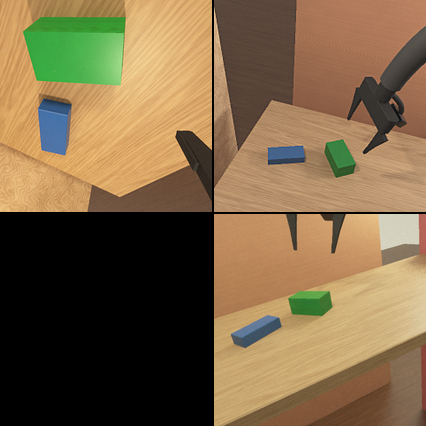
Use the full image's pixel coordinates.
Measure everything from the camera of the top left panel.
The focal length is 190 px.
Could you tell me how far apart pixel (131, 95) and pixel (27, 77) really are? 6.3 inches
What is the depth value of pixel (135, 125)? 12.7 inches
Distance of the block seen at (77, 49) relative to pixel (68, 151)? 10.4 inches
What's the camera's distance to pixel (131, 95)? 11.1 inches
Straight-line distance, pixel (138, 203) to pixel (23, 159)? 94.9 inches
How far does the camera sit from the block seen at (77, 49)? 7.5 inches
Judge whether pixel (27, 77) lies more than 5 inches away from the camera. yes
